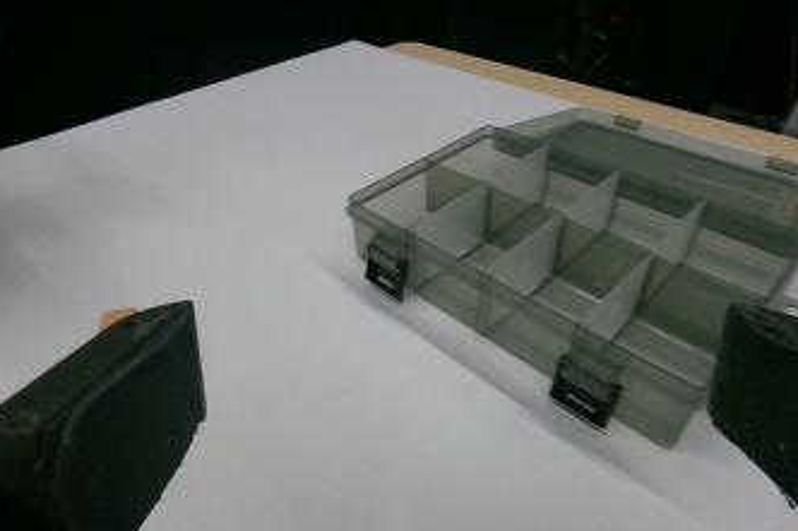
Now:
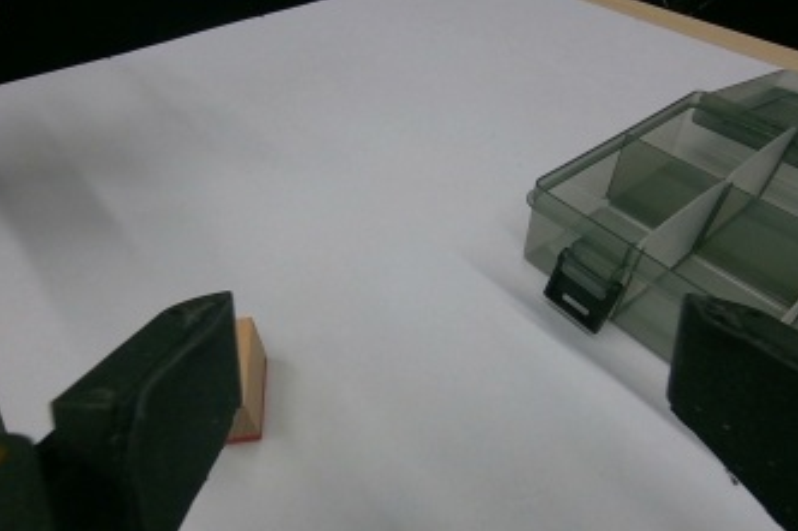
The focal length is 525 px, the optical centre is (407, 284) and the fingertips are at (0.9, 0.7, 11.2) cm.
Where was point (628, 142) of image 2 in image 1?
[430, 167]
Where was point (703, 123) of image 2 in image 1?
[500, 150]
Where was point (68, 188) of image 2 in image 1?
out of view
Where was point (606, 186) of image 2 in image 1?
[424, 202]
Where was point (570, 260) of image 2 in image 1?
[374, 249]
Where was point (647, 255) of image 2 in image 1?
[419, 239]
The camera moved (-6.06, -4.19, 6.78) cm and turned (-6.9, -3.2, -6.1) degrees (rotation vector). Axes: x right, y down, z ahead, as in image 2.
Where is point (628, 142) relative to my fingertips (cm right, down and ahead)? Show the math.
Match in image 1: (430, 167)
Lens distortion: small
Without the rotation = (430, 167) rotated by (6.9, 3.2, 6.1) degrees = (477, 103)
Shift in x = 477 - 628 = -151 px
Pixels from centre = 477 - 407 = 70 px
Depth = (focal length * move right - pixels from centre * move ahead) / shift = (525 * (-6.06) - 70 * 6.78) / (-151) = (-3181.5 - 474.6) / (-151) = -3656.1 / (-151) = 24.2 cm
Right of the camera = (x - centre x) * depth / focal length = (628 - 407) * 24.2 / 525 = 10.2 cm
Down from the camera = (y - centre y) * depth / focal length = (142 - 284) * 24.2 / 525 = -6.5 cm
Offset = (right, down, depth) - fingertips = (10.2, -6.5, 24.2) - (0.9, 0.7, 11.2) = (9.3, -7.2, 13.0) cm
Is that point where the fingertips would close? no
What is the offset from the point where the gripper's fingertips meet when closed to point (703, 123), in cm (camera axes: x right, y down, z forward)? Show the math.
Match in image 1: (500, 150)
Lens distortion: small
Without the rotation = (500, 150) rotated by (6.9, 3.2, 6.1) degrees = (553, 91)
Shift in x = 553 - 703 = -150 px
Pixels from centre = 553 - 407 = 146 px
Depth = (focal length * move right - pixels from centre * move ahead) / shift = (525 * (-6.06) - 146 * 6.78) / (-150) = (-3181.5 - 989.88) / (-150) = -4171.38 / (-150) = 27.8 cm
Right of the camera = (x - centre x) * depth / focal length = (703 - 407) * 27.8 / 525 = 15.7 cm
Down from the camera = (y - centre y) * depth / focal length = (123 - 284) * 27.8 / 525 = -8.5 cm
Offset = (right, down, depth) - fingertips = (15.7, -8.5, 27.8) - (0.9, 0.7, 11.2) = (14.8, -9.2, 16.6) cm
Is that point where the fingertips would close? no
